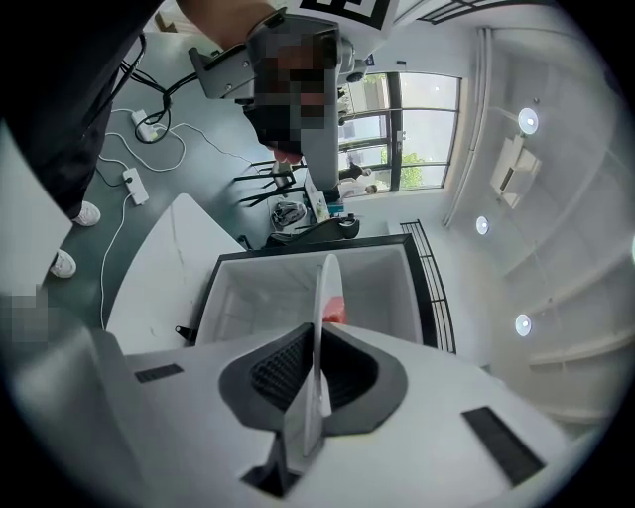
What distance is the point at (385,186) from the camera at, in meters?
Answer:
4.192 m
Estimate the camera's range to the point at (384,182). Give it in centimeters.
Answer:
409.0 cm
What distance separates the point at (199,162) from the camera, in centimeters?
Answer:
97.2 cm
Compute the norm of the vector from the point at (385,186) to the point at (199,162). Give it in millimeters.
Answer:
4642 mm
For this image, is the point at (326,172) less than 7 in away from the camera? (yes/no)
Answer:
yes
